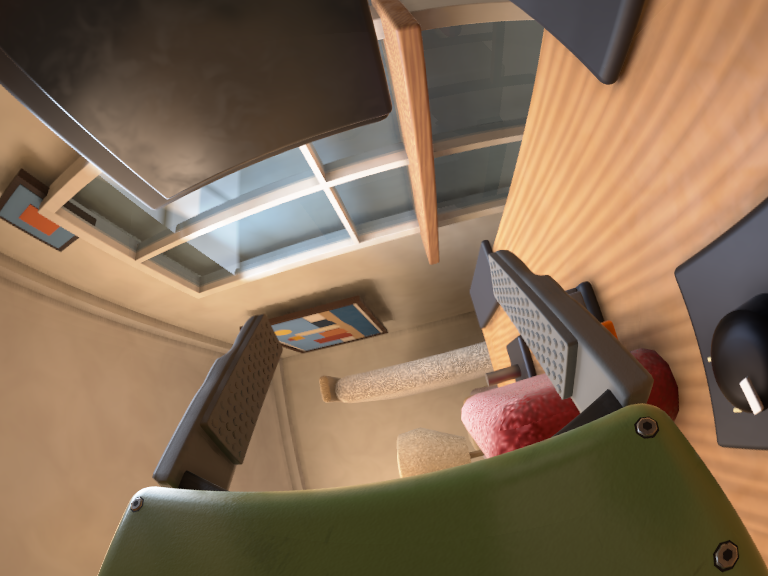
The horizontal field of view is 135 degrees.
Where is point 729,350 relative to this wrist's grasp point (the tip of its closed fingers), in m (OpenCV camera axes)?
(0.163, 0.021, -0.058)

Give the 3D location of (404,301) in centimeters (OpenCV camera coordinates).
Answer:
(18.6, 12.2, 294.7)

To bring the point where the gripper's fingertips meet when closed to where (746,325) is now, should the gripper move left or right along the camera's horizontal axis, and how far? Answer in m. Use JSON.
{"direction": "right", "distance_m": 0.160}

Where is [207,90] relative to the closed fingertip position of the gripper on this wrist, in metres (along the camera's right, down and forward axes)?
(-0.131, -0.157, 0.044)

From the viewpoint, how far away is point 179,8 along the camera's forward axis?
0.122 meters

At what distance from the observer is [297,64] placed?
19.4 cm

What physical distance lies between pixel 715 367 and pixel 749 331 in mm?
32

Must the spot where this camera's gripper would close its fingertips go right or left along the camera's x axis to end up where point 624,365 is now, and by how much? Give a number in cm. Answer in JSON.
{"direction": "right", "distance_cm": 5.8}

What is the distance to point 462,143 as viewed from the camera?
3.293 ft

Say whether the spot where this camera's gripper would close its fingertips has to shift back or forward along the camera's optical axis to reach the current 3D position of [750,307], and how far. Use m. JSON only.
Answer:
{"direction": "back", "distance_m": 0.067}

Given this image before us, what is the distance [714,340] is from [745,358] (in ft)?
0.077

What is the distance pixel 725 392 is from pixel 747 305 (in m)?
0.044

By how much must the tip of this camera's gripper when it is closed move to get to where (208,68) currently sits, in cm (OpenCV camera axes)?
(-12.3, -16.5, 2.7)

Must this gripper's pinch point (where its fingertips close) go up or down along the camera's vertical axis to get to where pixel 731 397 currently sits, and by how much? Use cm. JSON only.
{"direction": "down", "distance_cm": 4.5}

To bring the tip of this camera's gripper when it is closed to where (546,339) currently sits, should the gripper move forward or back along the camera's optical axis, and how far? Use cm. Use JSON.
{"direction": "back", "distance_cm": 5.9}

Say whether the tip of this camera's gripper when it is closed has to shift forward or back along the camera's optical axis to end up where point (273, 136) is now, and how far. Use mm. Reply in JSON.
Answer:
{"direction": "forward", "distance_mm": 108}

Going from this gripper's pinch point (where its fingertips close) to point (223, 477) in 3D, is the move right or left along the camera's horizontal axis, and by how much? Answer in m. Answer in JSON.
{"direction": "left", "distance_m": 0.050}

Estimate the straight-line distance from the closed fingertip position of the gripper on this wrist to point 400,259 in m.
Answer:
1.959

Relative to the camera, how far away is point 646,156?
16.3 centimetres

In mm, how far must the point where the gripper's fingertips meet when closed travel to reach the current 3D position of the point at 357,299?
2059
